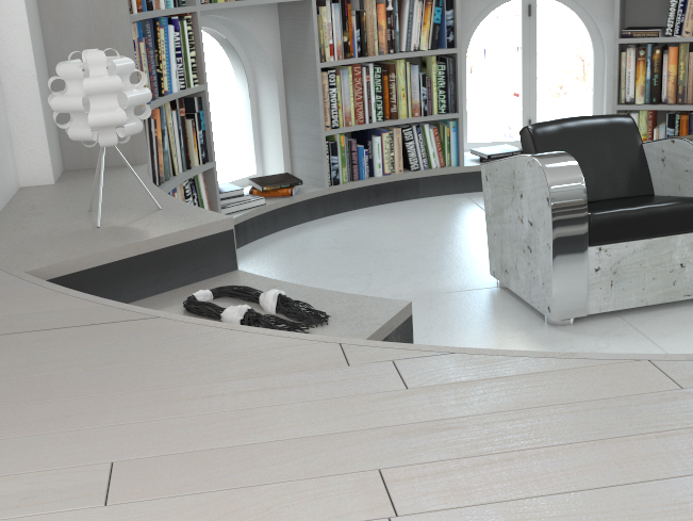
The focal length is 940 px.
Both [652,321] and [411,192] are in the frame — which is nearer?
[652,321]

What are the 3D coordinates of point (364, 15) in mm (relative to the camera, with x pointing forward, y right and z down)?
(5545, 105, -1428)

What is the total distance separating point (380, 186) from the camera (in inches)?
230

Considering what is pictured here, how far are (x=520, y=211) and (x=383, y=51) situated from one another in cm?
212

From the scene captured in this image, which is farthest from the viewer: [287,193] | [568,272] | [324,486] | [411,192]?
[411,192]

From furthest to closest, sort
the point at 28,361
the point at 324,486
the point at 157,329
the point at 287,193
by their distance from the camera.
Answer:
the point at 287,193 → the point at 157,329 → the point at 28,361 → the point at 324,486

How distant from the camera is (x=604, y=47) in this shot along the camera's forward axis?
20.0ft

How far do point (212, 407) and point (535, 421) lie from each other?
21.7 inches

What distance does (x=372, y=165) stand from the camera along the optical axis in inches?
230

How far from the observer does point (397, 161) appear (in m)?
5.88

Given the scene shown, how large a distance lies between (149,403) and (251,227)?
3588mm

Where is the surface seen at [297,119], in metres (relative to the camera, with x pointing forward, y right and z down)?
(5.70, -0.29, -0.84)

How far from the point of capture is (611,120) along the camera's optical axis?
4202mm

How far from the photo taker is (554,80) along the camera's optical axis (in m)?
31.4

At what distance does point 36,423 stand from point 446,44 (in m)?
4.62

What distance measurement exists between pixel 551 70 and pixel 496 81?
1.92 m

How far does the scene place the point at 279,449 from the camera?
1.47 m

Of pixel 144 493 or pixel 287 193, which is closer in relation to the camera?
pixel 144 493

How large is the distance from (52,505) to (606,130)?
3.36m

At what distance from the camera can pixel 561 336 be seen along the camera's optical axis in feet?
12.0

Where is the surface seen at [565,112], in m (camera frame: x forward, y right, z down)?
(31.73, 7.32, -4.94)

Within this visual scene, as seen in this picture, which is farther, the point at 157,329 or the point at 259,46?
the point at 259,46

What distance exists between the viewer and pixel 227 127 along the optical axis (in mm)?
26792
